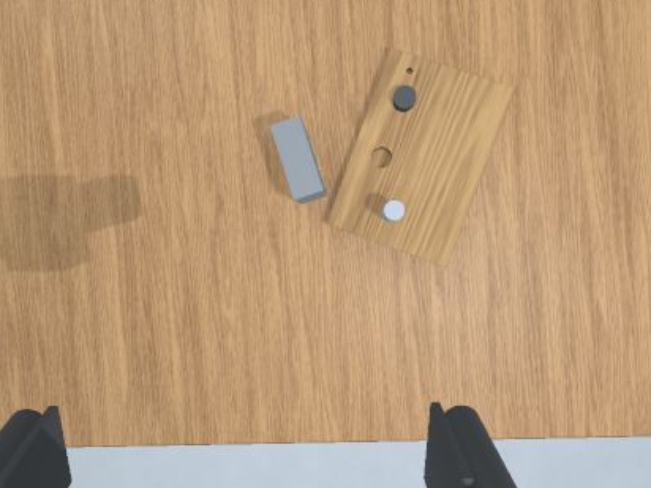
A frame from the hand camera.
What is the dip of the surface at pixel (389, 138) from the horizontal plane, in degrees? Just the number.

1

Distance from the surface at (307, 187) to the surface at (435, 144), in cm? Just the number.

12

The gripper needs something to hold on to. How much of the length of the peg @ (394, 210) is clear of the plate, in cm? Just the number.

5

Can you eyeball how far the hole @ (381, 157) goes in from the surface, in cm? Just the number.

1

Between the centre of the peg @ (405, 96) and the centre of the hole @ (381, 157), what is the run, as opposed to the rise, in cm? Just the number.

5

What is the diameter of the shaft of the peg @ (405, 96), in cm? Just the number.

2

